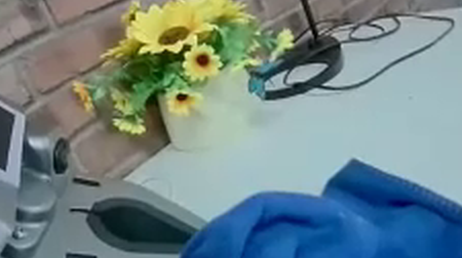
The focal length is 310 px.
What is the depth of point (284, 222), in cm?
11.4
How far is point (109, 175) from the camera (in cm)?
37.1
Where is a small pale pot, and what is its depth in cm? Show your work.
Location: (224, 117)
Endpoints: (166, 129), (255, 96)
Apparent span = sqrt((255 - 166)^2 + (129 - 96)^2) = 95 px
Actual span: about 11.1 cm
Distance from the camera = focal length * actual span / apparent span = 310 * 11.1 / 95 = 36.2 cm
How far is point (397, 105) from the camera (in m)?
0.284
